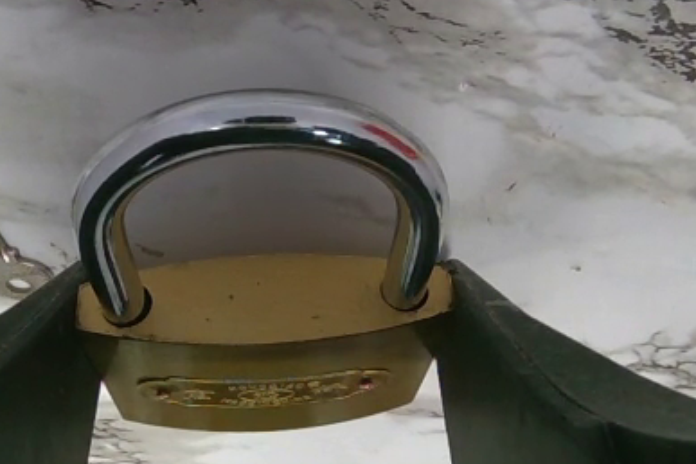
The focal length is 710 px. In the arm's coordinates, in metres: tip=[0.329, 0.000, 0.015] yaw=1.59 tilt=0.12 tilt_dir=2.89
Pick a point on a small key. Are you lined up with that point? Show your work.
Small key: at (6, 274)
Spot straight below the gripper: (275, 271)
Error right in the image ≈ -0.058 m
Error up in the image ≈ 0.000 m
Image right, in the arm's axes = (cos(yaw), sin(yaw)) = (cos(1.59), sin(1.59)) = (-0.019, 1.000)
Image up, in the arm's axes = (-sin(yaw), cos(yaw)) = (-1.000, -0.019)
Move = error right × image right + error up × image up = -0.058 × (-0.019, 1.000) + 0.000 × (-1.000, -0.019) = (0.001, -0.058) m
Target = tip + move = (0.329, 0.000) + (0.001, -0.058) = (0.330, -0.058) m
Distance to move = √(0.001² + (-0.058)²) = 0.058 m
Lined up (within 0.02 m)? 0.058 ≥ 0.02, so no
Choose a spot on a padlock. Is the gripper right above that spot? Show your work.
Padlock: at (247, 344)
Spot straight below the gripper: (275, 271)
Error right in the image ≈ -0.005 m
Error up in the image ≈ 0.014 m (as if seen from straight overhead; perspective puts the point's pixel below the landing spot)
Image right, in the arm's axes = (cos(yaw), sin(yaw)) = (cos(1.59), sin(1.59)) = (-0.019, 1.000)
Image up, in the arm's axes = (-sin(yaw), cos(yaw)) = (-1.000, -0.019)
Move = error right × image right + error up × image up = -0.005 × (-0.019, 1.000) + 0.014 × (-1.000, -0.019) = (-0.014, -0.005) m
Target = tip + move = (0.329, 0.000) + (-0.014, -0.005) = (0.315, -0.005) m
Distance to move = √((-0.014)² + (-0.005)²) = 0.015 m
Lined up (within 0.02 m)? 0.015 < 0.02, so yes
